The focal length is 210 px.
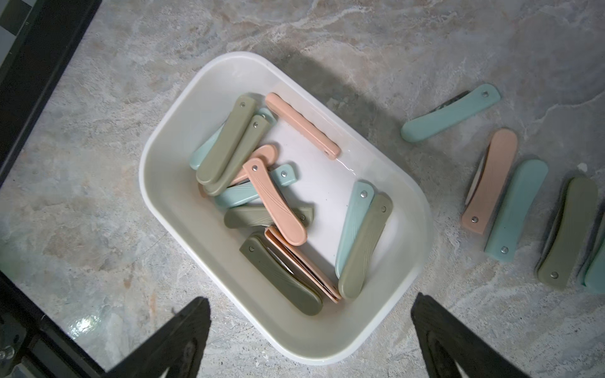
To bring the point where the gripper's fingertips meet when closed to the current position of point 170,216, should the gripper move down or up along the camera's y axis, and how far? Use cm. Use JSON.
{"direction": "up", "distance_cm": 2.5}

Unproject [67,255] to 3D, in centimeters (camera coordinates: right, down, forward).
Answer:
(-30.2, 8.1, 26.8)

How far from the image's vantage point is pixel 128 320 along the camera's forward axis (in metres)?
0.253

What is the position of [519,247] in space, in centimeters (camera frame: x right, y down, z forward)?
(21.0, 5.6, 21.0)

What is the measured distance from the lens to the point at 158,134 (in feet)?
0.679

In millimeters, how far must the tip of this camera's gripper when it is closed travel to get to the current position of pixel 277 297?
128

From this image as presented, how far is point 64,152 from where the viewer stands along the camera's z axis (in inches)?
10.87

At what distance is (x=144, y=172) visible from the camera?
0.201 meters

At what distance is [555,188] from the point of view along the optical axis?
0.209 m

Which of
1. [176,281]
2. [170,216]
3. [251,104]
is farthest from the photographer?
[176,281]

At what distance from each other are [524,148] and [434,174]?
91 mm

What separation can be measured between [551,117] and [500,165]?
7.3cm

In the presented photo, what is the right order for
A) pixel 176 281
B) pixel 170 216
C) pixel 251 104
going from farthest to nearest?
pixel 176 281 → pixel 251 104 → pixel 170 216

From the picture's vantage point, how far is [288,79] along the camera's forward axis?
0.185 m

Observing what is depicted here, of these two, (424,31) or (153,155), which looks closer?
(153,155)

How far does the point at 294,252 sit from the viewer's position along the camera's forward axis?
215 mm

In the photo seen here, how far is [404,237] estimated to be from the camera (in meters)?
0.211

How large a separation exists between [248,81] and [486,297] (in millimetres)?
313

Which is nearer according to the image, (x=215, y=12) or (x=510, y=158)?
(x=510, y=158)

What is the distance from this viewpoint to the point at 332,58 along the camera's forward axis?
0.793 feet

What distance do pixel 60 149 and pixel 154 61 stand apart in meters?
0.165

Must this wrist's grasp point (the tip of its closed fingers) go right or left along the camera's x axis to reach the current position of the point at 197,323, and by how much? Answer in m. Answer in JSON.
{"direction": "left", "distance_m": 0.046}

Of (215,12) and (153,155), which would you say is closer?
(153,155)

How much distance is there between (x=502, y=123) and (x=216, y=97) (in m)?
0.296

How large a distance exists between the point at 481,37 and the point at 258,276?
0.329 m

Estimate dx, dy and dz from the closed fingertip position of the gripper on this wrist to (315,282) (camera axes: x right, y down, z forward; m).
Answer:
(0.008, 0.038, 0.116)

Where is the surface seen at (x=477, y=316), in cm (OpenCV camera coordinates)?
(16.8, 11.9, 21.0)
